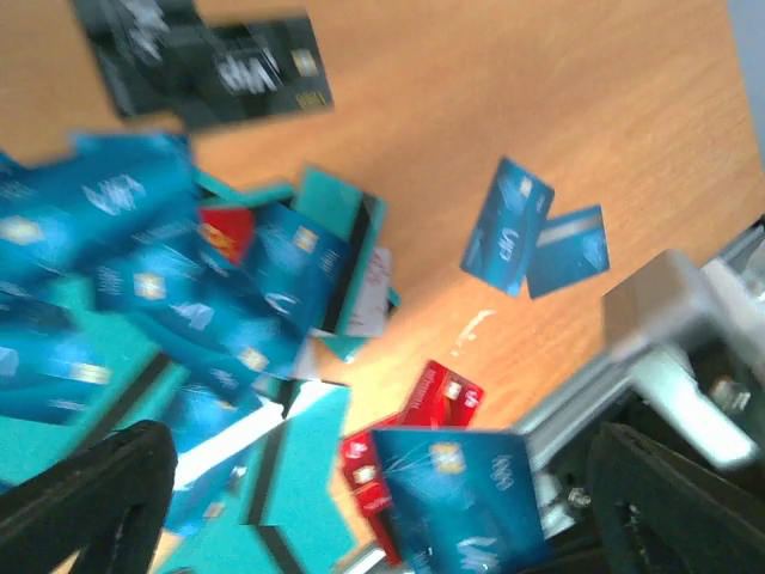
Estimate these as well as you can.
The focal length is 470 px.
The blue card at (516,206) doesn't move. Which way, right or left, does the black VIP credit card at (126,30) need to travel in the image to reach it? right
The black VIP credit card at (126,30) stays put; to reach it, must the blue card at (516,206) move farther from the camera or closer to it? closer
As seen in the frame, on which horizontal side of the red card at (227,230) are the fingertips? right
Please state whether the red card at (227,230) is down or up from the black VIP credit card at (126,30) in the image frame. down
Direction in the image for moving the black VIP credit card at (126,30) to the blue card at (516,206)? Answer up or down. down
